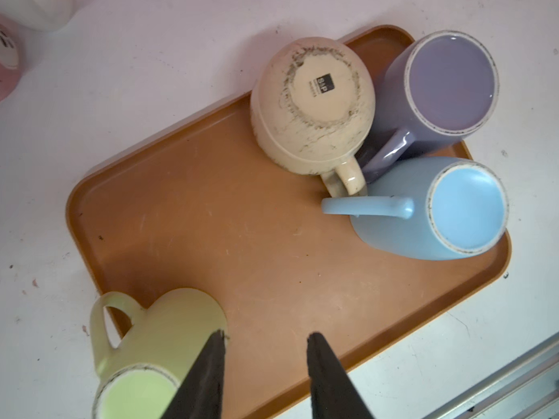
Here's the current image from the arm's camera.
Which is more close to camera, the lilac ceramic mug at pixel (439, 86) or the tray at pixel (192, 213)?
The nearer one is the lilac ceramic mug.

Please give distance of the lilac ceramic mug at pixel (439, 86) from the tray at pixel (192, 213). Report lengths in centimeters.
roughly 22.9 cm

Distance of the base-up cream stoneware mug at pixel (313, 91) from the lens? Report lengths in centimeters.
18.8 cm, roughly.

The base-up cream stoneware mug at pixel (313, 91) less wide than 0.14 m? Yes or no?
yes

